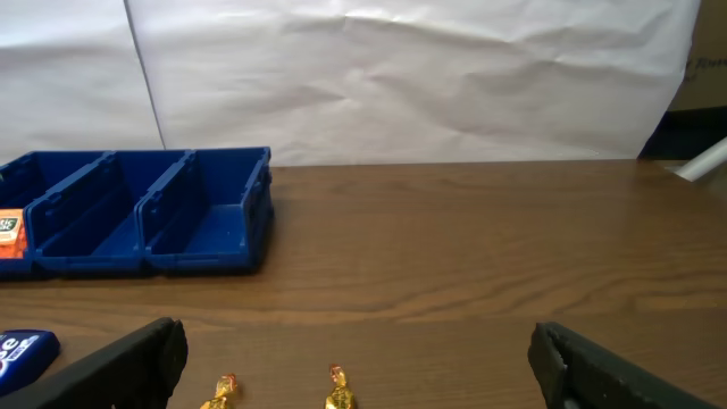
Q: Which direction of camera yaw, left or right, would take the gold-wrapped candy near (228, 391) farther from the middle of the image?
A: Right.
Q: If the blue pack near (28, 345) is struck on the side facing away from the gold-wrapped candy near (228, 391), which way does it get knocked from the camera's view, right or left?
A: Right.
